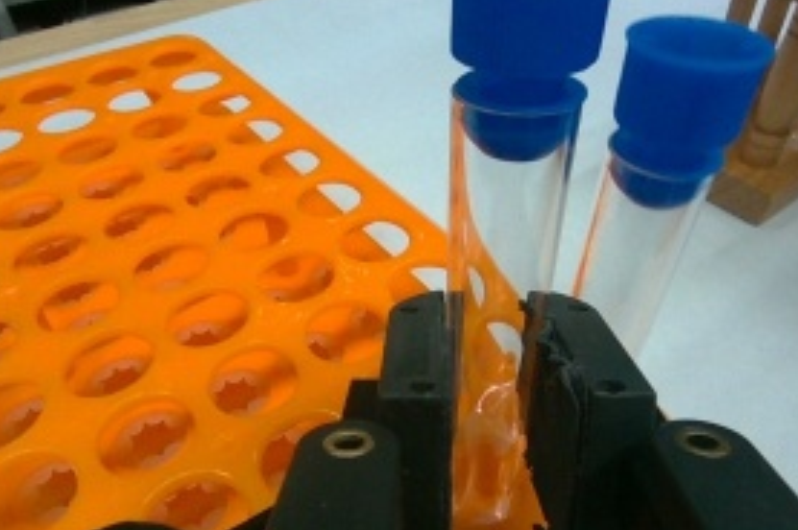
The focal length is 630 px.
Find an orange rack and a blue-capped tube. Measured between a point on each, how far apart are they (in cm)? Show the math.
Orange rack: at (139, 260), depth ≈ 15.4 cm
Blue-capped tube: at (698, 59), depth ≈ 6.6 cm
Gap in the image plane ≈ 10.1 cm
Depth gap = 15.4 - 6.6 = 8.8 cm
Total distance = sqrt(gap in the image plane^2 + depth gap^2) = sqrt(10.1^2 + 8.8^2) = 13.4 cm
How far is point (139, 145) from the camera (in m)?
0.19
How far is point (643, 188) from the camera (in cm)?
7.5
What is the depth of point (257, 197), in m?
0.17
